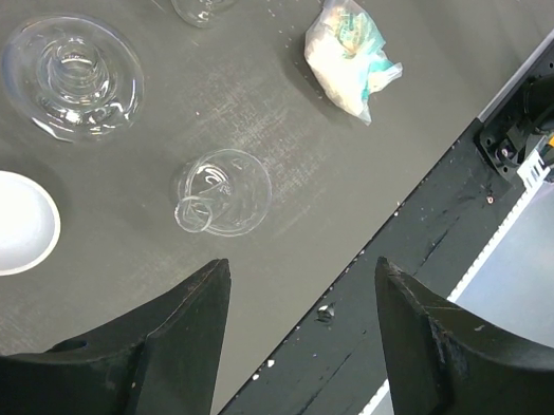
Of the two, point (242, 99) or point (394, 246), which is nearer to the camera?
point (242, 99)

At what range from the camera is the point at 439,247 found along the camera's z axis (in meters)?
0.43

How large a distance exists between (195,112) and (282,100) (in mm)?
77

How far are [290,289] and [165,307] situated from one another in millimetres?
276

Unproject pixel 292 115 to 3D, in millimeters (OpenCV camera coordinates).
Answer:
(14, -80, 361)

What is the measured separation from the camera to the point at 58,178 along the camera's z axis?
0.967 ft

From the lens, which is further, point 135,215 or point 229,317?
point 229,317

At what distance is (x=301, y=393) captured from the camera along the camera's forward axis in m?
0.37

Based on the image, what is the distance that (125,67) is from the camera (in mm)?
262

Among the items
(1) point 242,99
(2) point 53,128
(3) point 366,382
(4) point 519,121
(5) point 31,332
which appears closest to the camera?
(2) point 53,128

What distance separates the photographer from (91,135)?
0.26 metres

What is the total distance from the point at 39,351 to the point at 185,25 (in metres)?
0.26

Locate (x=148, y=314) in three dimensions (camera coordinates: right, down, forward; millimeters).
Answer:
(-29, 24, 94)

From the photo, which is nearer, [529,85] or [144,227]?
[144,227]

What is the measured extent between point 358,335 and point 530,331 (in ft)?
0.84

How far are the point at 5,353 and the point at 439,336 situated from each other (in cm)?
31.0

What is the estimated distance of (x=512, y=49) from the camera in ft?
1.52

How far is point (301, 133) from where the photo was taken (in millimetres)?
365

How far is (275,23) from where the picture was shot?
35.1 cm

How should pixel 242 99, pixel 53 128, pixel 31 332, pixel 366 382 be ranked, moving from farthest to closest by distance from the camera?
pixel 366 382, pixel 242 99, pixel 31 332, pixel 53 128

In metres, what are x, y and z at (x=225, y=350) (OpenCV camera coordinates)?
(-0.043, 0.120, 0.347)

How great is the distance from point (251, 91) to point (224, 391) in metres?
0.25

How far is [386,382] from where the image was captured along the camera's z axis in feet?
1.33
